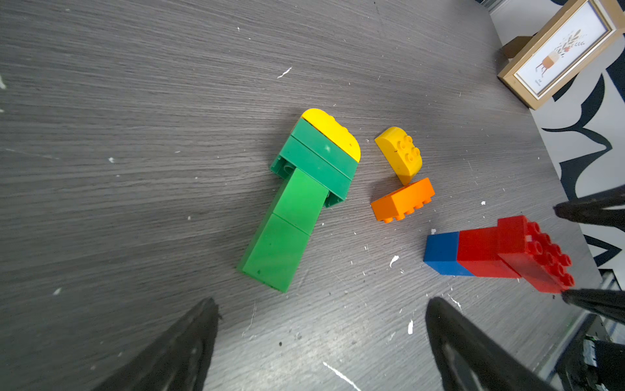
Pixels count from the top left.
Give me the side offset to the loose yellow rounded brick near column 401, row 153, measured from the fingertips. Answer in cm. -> right by 9.2 cm
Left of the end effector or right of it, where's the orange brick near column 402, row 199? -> right
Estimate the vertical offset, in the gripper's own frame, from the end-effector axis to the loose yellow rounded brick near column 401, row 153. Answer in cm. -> up by 1.0 cm
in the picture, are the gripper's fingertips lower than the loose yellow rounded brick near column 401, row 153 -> yes
